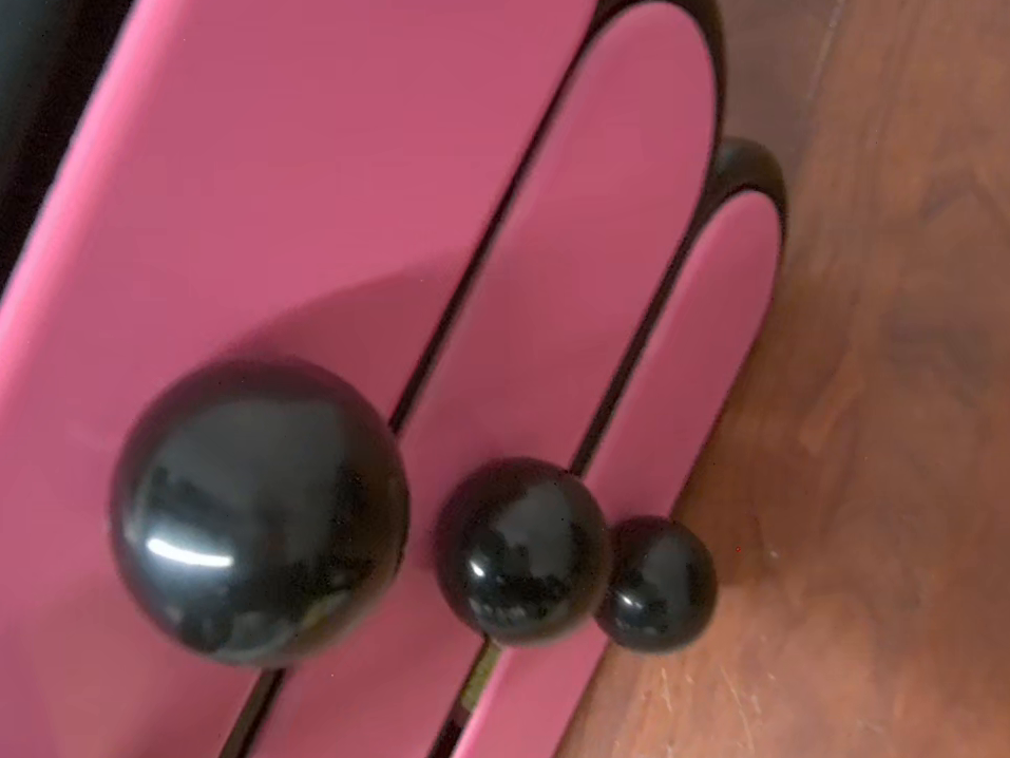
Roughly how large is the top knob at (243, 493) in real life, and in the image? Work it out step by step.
Physical size: about 2.9 cm
Edges: (158, 404), (360, 616)
Size in pixels = sqrt((360 - 158)^2 + (616 - 404)^2) = 293 px
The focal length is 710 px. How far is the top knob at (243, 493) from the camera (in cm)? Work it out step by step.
Distance from the camera = focal length * physical size / size in pixels = 710 * 2.9 / 293 = 7.0 cm
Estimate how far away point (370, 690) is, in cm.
12.6
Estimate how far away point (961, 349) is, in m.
0.17
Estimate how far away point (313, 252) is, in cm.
8.3
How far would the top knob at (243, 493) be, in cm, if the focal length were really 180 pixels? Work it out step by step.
Distance from the camera = focal length * physical size / size in pixels = 180 * 2.9 / 293 = 1.8 cm
